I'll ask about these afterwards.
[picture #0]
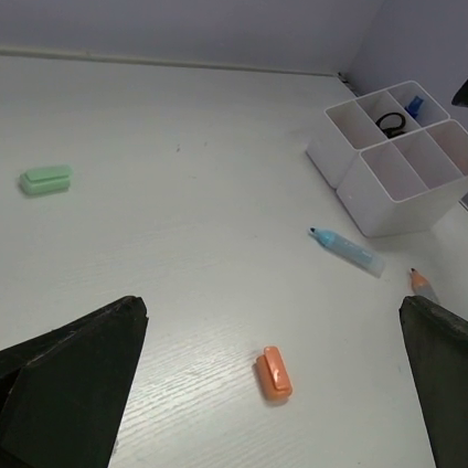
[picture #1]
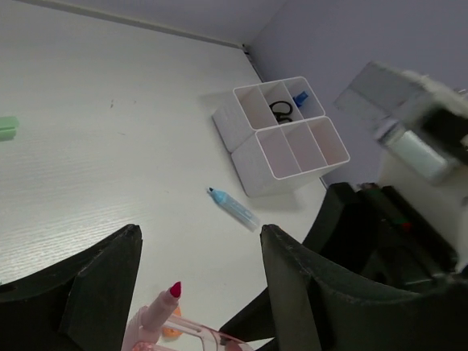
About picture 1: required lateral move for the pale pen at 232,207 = right
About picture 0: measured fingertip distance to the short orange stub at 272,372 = 9.4 inches
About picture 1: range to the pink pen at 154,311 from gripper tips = 1.8 inches
